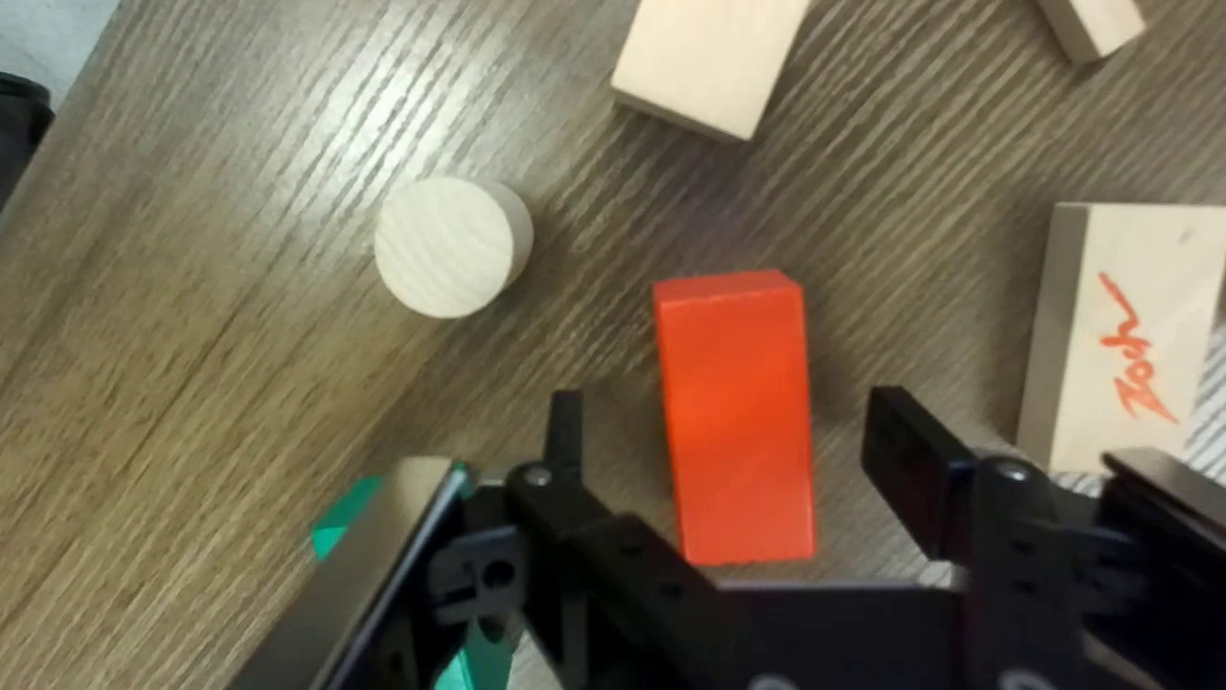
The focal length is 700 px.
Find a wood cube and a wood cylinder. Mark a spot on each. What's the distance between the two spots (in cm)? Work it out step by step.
Wood cube: pixel (709, 61), depth ≈ 13.1 cm
Wood cylinder: pixel (445, 248), depth ≈ 13.9 cm
Difference in the image plane ≈ 6.1 cm
Depth difference = 13.9 - 13.1 = 0.8 cm
Distance = √(difference in the image plane² + depth difference²) = √(6.1² + 0.8²) = 6.2 cm
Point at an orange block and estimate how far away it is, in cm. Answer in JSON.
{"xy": [738, 422], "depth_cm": 14.2}
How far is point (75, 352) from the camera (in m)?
0.182
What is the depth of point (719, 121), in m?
0.133
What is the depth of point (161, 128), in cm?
16.7
